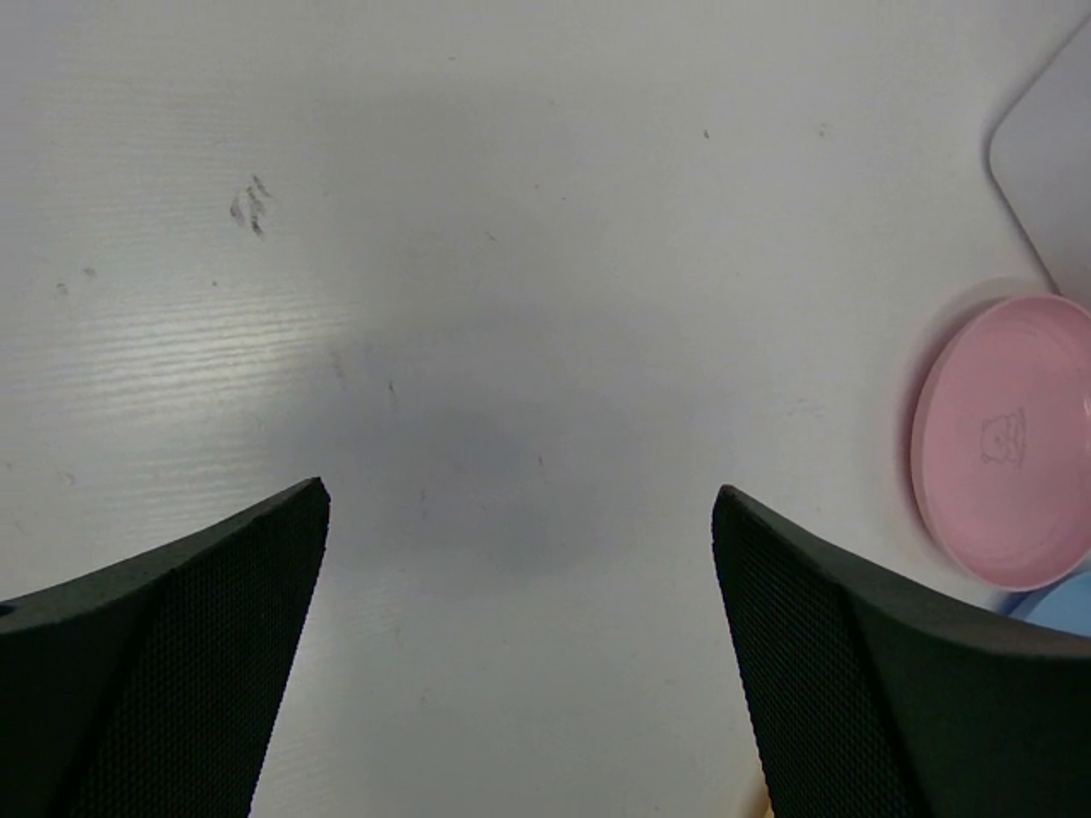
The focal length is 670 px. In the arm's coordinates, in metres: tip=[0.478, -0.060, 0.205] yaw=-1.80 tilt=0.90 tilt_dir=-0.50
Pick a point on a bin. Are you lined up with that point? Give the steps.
Bin: at (1049, 154)
Spot straight below the gripper: (412, 440)
Offset right in the picture ≈ 0.374 m
Offset up in the picture ≈ 0.171 m
Picture right, in the arm's axes = (cos(yaw), sin(yaw)) = (cos(-1.80), sin(-1.80)) = (-0.227, -0.974)
Picture up, in the arm's axes = (-sin(yaw), cos(yaw)) = (0.974, -0.227)
Move = offset right * picture right + offset up * picture up = 0.374 * (-0.227, -0.974) + 0.171 * (0.974, -0.227) = (0.082, -0.403) m
Target = tip + move = (0.478, -0.060) + (0.082, -0.403) = (0.560, -0.463) m
Distance to move = sqrt(0.082^2 + (-0.403)^2) = 0.411 m
Lined up (within 0.02 m)? 0.411 >= 0.02, so no
